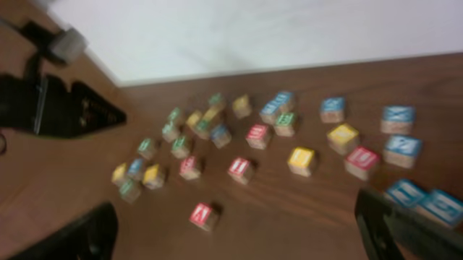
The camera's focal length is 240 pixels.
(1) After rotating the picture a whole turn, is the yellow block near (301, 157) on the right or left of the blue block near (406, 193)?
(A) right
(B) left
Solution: B
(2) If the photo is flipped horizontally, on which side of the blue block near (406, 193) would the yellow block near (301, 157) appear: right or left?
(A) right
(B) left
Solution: A
